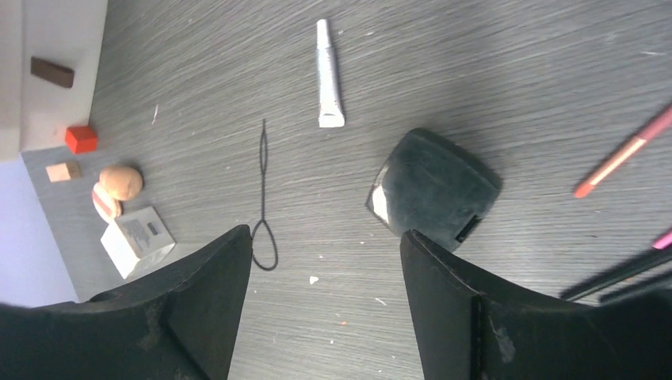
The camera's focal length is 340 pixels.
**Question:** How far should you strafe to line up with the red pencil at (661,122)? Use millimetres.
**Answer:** Probably 155 millimetres right.

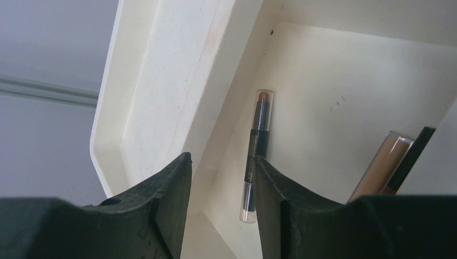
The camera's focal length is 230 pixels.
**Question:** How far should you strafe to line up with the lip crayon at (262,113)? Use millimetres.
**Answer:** Probably 37 millimetres right.

